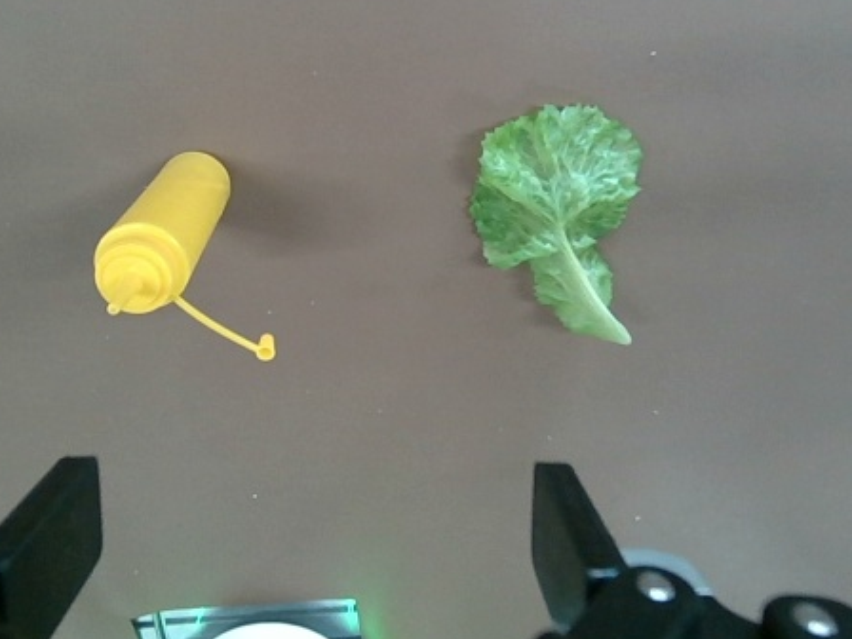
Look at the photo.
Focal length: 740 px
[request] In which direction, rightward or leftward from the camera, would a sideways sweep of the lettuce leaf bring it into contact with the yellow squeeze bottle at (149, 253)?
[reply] leftward
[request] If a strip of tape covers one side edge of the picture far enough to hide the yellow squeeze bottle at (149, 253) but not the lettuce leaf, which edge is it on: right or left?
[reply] left
